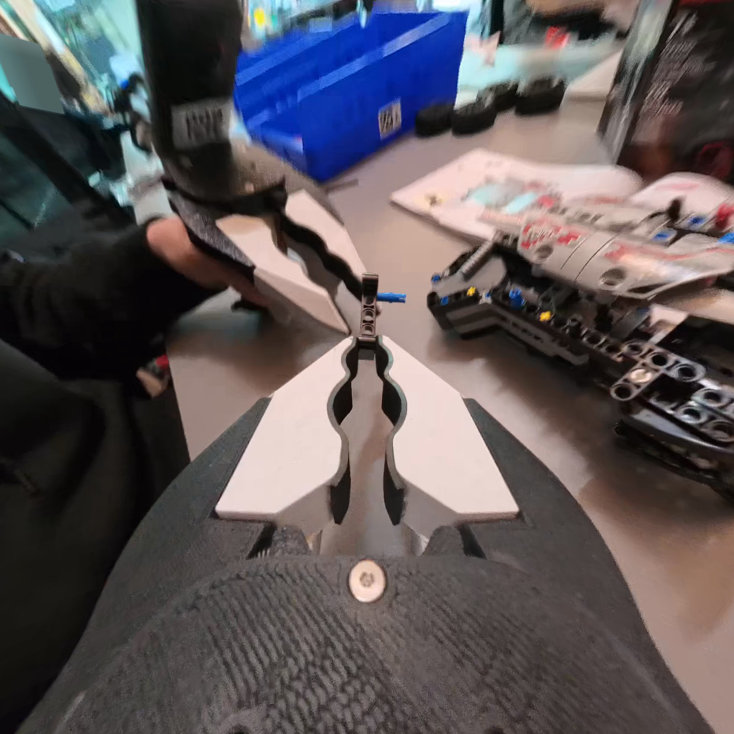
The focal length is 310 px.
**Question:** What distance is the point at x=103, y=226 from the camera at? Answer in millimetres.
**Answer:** 1173

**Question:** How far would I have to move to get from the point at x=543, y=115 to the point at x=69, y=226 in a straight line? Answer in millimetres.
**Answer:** 1542

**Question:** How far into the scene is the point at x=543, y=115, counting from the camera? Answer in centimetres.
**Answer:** 38.7

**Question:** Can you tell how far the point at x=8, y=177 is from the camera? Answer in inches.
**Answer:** 64.5

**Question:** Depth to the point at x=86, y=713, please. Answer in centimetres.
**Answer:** 3.8

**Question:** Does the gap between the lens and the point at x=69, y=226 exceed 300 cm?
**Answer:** nope

